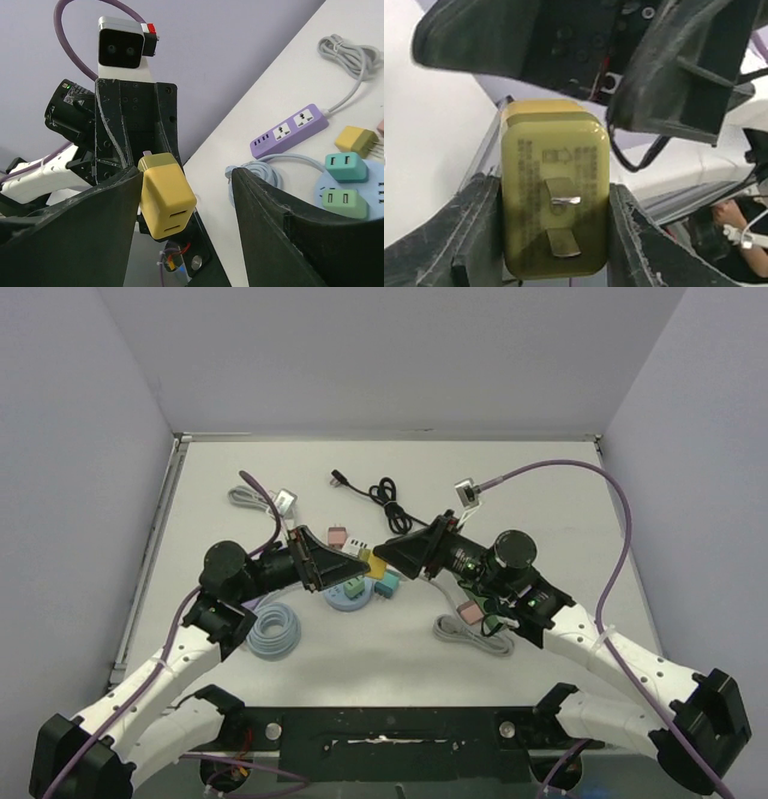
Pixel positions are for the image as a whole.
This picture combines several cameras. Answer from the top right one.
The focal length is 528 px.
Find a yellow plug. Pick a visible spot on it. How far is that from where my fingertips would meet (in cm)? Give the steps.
Where the fingertips would meet: at (556, 189), depth ≈ 15.0 cm
Yellow plug: at (555, 209), depth ≈ 12.7 cm
Forward = object depth - fingertip depth = 12.7 - 15.0 = -2.3 cm
Right of the fingertips ≈ 0.0 cm
Down from the fingertips ≈ 0.3 cm
Total distance = √(forward² + right² + down²) = √((-2.3)² + 0.0² + 0.3²) = 2.3 cm
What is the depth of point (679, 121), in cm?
19.6
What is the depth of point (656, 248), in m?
0.093
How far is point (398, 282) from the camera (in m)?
0.077
